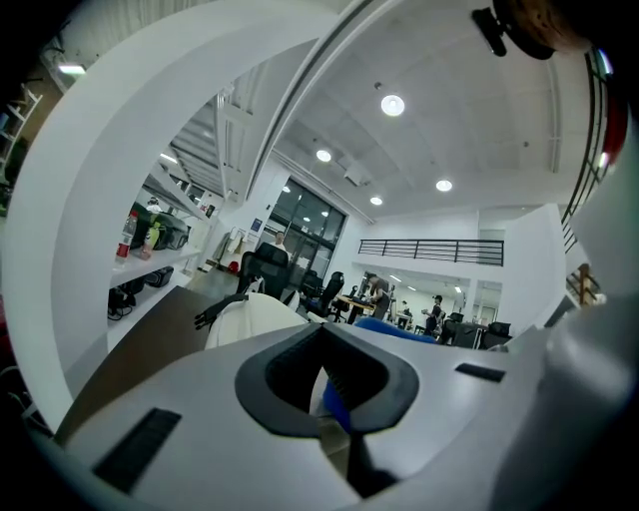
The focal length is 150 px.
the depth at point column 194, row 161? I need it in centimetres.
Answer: 106.6
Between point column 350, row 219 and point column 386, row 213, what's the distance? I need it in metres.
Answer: 2.011
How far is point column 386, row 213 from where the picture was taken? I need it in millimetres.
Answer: 7374
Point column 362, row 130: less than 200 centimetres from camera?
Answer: no
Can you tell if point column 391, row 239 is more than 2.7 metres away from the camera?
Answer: yes
